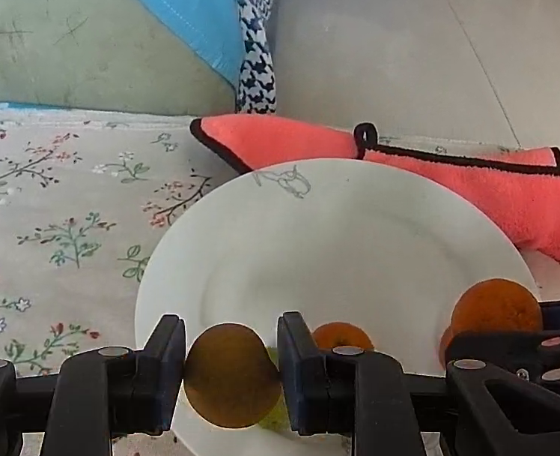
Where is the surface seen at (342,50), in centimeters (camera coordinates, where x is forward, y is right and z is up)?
(119.1, 14.2, 38.9)

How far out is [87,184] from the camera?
351mm

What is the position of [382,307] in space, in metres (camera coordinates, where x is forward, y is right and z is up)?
(0.280, 0.052, -0.041)

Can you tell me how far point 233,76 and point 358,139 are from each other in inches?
5.00

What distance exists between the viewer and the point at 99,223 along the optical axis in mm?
325

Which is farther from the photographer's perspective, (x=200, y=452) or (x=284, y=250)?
(x=284, y=250)

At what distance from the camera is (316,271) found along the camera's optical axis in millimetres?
293

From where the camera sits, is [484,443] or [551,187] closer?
[484,443]

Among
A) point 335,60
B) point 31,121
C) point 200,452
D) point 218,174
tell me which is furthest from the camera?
point 335,60

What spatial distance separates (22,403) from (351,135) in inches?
11.77

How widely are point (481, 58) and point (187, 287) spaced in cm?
116.9

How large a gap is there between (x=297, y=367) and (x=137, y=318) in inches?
6.27

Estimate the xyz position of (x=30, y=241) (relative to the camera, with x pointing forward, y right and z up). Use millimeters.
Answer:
(306, -146, -10)

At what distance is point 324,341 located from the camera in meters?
0.234

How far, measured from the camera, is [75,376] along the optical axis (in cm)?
9.3

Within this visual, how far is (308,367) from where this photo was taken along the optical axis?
0.111 metres

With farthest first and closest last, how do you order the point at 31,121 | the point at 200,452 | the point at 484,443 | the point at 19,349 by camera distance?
1. the point at 31,121
2. the point at 19,349
3. the point at 200,452
4. the point at 484,443

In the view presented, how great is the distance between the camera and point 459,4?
147.4 cm

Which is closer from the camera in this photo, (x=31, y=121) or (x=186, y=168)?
(x=186, y=168)

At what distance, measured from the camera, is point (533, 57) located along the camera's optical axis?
1274mm

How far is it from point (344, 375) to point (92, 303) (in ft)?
0.667

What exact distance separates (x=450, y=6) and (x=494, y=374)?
158.0 cm

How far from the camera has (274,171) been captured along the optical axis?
1.067 feet
